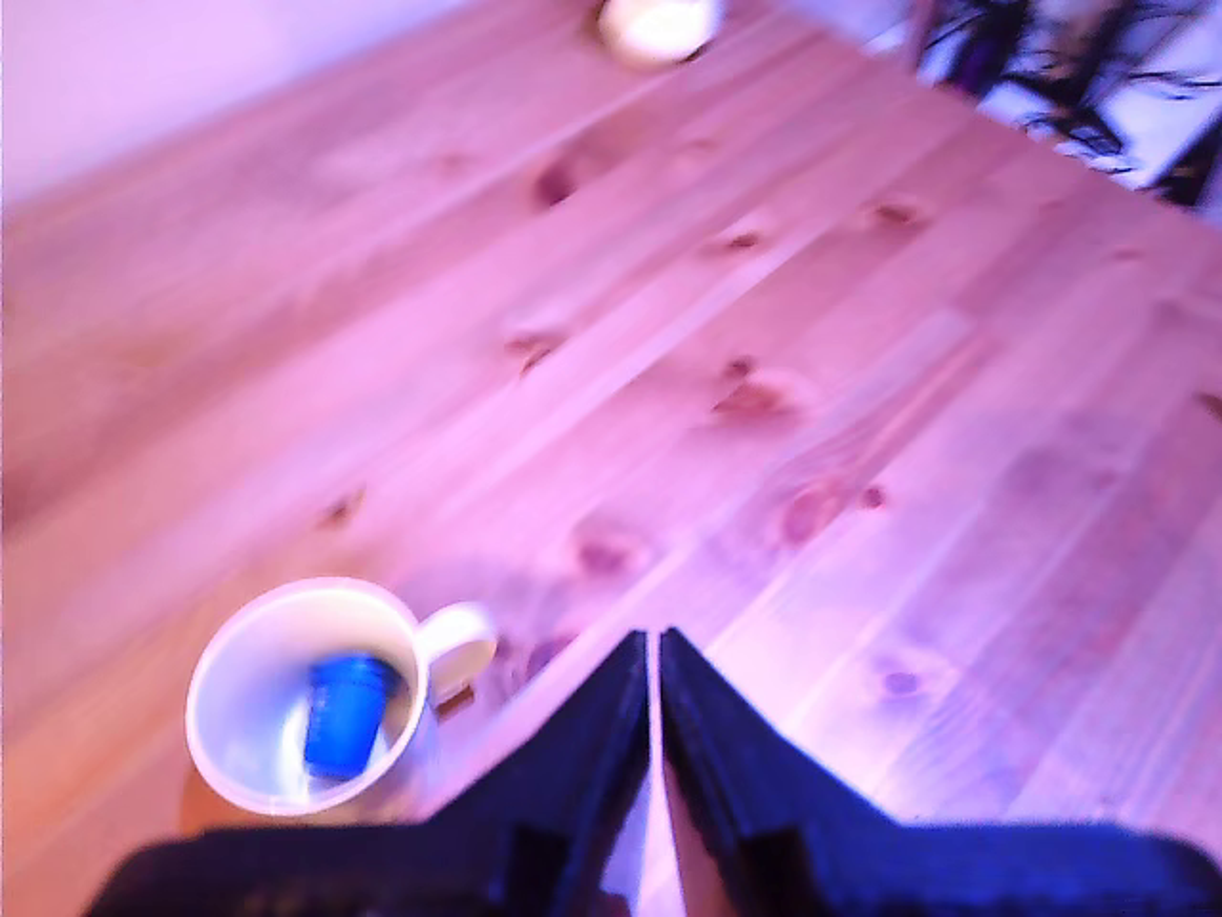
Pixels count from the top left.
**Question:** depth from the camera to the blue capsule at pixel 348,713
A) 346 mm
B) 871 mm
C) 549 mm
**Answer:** A

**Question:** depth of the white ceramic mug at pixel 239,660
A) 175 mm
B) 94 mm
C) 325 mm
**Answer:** C

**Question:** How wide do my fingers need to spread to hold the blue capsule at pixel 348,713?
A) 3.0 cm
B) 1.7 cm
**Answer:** A

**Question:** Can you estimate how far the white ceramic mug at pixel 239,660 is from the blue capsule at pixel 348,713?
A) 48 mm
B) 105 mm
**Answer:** A

